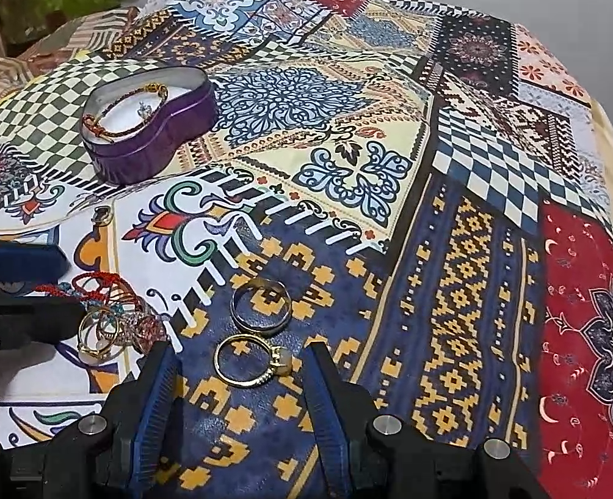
1. Estimate the distance from the camera to pixel x=358, y=71.
12.4 inches
2. Estimate the distance from the camera to pixel x=345, y=485.
2.6 inches
3. Estimate the distance from the camera to pixel x=87, y=0.
45.5 inches
4. Estimate the distance from the camera to pixel x=380, y=318.
5.7 inches
5. Estimate the distance from the camera to pixel x=552, y=278.
7.3 inches
6. Estimate the distance from the camera to pixel x=60, y=16.
35.3 inches
7. How far back from the lens is pixel x=242, y=358?
4.8 inches
